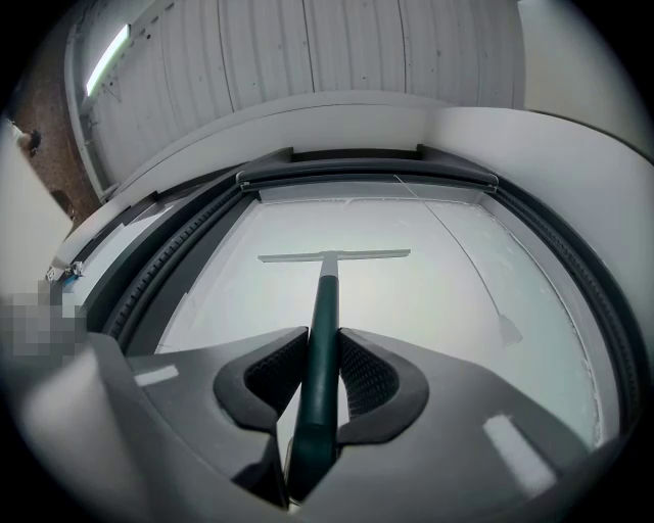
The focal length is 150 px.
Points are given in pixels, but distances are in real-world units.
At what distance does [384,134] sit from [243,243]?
1.074m

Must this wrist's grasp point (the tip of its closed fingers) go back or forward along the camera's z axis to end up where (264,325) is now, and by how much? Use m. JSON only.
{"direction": "forward", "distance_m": 0.075}

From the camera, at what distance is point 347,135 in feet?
2.803

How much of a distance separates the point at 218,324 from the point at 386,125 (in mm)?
1235

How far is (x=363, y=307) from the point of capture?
0.630 feet

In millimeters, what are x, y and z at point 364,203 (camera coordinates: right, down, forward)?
(98, -144, 406)

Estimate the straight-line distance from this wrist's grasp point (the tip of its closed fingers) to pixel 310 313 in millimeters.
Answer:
90

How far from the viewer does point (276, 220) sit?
374mm

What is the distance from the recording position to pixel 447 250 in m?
0.254

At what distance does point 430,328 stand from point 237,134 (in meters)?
1.409

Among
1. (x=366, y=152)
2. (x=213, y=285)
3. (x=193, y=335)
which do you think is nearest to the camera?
(x=193, y=335)

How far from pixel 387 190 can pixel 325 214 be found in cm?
19.0

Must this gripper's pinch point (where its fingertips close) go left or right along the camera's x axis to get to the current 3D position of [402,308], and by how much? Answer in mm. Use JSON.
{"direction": "right", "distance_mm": 103}

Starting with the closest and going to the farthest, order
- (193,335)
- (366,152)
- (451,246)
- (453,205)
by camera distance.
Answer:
1. (193,335)
2. (451,246)
3. (453,205)
4. (366,152)

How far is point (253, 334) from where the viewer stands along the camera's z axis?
0.173m

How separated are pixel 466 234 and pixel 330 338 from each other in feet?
1.244

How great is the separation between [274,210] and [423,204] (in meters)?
0.421

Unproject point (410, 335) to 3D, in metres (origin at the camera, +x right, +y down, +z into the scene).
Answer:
(0.096, 0.093, 0.159)

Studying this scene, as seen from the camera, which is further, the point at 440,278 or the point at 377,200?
the point at 377,200

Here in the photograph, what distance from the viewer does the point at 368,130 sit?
820 mm

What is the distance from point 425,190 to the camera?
1.252ft

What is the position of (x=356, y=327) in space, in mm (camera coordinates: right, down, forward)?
(33, 84, 174)

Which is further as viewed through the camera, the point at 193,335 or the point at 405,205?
the point at 405,205

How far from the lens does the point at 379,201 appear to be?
411 mm

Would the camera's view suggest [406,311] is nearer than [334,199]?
Yes

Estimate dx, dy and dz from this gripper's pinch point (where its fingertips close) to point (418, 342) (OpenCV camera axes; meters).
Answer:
(0.111, 0.047, 0.045)

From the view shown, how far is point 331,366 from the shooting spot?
3.57 inches
